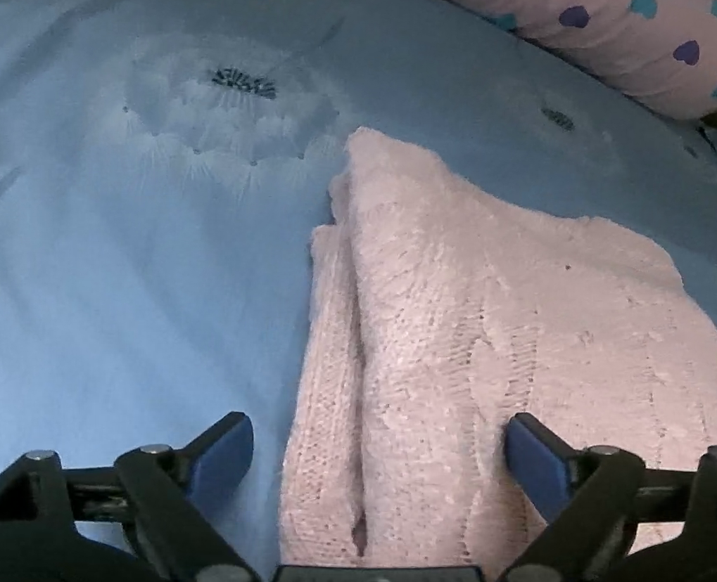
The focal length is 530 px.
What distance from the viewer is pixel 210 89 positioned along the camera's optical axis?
1.027 feet

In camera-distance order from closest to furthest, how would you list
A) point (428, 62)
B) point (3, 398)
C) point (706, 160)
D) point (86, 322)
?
point (3, 398), point (86, 322), point (428, 62), point (706, 160)

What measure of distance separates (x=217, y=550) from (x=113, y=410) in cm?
12.2

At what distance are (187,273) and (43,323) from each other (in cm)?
6.6

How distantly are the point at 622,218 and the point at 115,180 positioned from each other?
1.362 feet

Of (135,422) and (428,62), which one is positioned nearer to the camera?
(135,422)

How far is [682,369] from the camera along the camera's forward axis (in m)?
0.182

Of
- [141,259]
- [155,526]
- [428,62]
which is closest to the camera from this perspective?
[155,526]

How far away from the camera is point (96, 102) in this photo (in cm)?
26.7

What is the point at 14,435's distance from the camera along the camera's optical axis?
148mm

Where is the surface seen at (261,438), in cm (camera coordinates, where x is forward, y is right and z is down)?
(18.4, -3.5, 5.3)

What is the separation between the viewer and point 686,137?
2.384 feet

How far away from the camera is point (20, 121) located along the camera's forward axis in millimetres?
237

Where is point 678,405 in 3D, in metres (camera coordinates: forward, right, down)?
(0.168, 0.119, 0.043)

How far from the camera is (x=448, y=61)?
1.659ft

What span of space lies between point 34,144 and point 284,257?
0.150 metres

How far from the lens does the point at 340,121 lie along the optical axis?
351mm

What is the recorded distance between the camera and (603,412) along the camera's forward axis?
15.9cm

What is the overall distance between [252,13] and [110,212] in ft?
0.970

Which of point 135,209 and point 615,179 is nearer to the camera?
point 135,209

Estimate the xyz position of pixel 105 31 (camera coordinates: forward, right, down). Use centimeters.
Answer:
(32.2, -18.8, -19.0)

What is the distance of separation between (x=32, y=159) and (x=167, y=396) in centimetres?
14.9

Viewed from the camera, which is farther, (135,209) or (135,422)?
(135,209)
